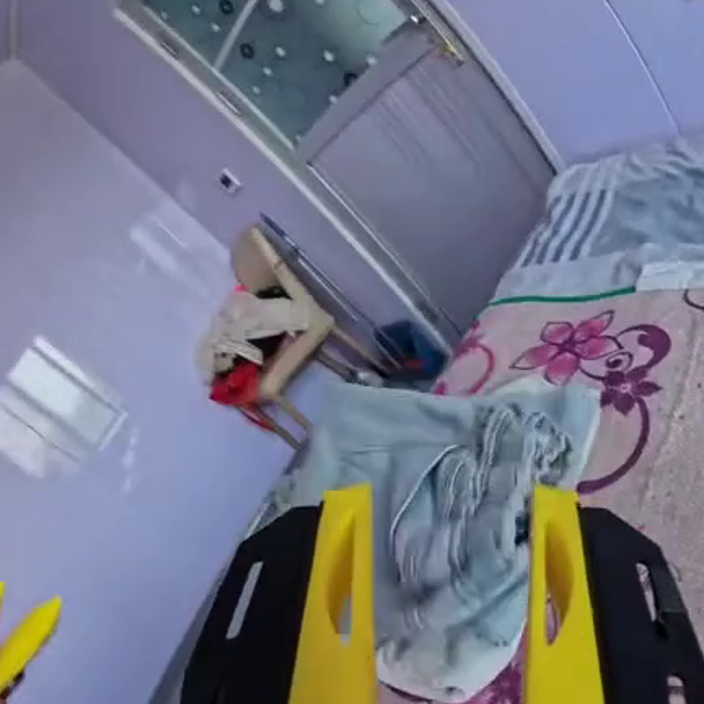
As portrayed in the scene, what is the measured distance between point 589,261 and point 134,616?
8.335 feet

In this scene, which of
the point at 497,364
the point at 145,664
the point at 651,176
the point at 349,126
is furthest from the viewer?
the point at 145,664

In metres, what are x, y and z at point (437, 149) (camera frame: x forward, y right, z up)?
(1.368, 0.231, 0.628)

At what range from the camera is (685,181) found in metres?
0.616

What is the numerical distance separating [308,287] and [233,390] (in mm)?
595

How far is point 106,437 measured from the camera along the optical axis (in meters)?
2.172

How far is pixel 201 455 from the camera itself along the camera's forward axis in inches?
92.90

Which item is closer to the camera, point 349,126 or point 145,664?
point 349,126

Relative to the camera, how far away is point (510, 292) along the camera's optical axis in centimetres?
71.2

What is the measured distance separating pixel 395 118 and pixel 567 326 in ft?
3.570

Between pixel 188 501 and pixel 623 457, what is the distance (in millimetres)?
2341

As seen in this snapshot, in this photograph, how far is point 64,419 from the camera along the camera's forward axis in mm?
2096

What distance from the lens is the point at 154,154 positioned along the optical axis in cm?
220.6

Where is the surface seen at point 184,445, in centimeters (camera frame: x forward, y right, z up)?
(233.2, -88.1, -44.3)

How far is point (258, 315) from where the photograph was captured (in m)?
2.151

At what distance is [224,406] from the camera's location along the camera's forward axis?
2412 mm

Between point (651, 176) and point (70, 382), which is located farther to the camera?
point (70, 382)

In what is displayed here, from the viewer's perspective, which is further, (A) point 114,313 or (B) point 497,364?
(A) point 114,313

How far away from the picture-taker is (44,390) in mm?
2074

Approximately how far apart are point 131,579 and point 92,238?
172.2cm

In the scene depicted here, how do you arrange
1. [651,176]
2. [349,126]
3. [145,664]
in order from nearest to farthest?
[651,176] → [349,126] → [145,664]

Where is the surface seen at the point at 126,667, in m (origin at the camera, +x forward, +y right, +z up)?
(1.950, -1.308, -1.538)

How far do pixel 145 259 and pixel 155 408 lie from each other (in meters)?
0.754
